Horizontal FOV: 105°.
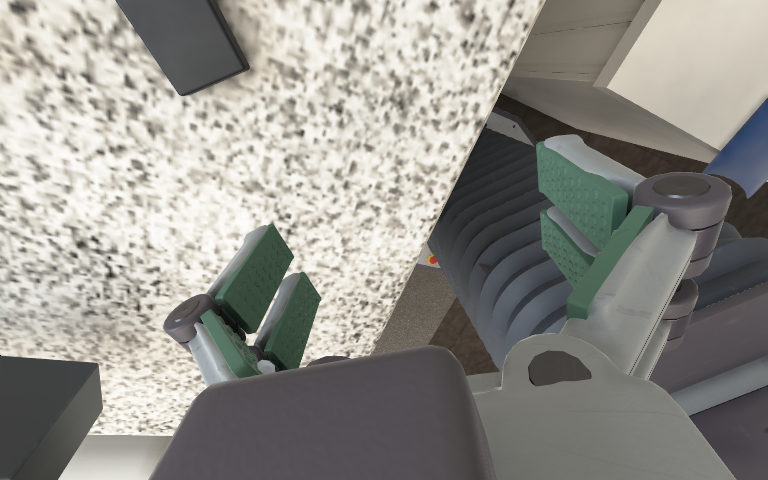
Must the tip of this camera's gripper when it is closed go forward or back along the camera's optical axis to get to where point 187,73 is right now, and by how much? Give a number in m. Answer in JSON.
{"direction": "forward", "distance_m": 0.022}

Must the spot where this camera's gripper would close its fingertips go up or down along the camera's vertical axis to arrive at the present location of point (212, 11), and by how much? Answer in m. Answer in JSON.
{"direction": "up", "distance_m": 0.111}

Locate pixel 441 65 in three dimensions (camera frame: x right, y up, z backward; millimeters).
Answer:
(37, 112, -190)

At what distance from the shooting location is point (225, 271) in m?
0.110

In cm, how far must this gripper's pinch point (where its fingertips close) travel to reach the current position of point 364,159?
9.8

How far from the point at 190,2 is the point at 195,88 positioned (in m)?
0.038

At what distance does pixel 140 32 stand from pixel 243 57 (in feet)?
0.151

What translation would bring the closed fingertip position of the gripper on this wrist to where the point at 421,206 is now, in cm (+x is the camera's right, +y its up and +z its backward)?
(1.9, 2.5, -10.4)

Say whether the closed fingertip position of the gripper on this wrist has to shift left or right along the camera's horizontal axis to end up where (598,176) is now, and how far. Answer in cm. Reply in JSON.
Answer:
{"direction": "right", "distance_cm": 4.7}

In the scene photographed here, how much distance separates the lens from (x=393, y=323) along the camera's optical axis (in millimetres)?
1604

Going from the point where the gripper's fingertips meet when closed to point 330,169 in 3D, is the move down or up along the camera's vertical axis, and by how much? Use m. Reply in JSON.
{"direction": "up", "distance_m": 0.048}

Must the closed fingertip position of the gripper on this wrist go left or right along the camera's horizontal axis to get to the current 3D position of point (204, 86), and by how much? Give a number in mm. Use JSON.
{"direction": "left", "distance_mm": 110}

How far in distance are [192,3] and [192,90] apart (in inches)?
1.56

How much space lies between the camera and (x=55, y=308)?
0.231 meters

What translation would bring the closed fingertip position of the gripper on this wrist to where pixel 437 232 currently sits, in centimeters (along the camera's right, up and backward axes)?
(10.4, 1.4, -50.3)

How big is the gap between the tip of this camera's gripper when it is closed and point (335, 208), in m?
0.107

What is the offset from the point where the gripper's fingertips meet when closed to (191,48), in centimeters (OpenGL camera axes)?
(-11.0, 9.6, -1.7)

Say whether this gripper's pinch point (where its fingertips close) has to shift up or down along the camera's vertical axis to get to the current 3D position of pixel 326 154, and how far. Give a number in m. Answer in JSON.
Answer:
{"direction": "up", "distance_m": 0.057}

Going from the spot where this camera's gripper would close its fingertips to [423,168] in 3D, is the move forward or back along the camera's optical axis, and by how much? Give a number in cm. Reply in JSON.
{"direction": "forward", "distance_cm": 8.8}

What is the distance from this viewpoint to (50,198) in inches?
7.54
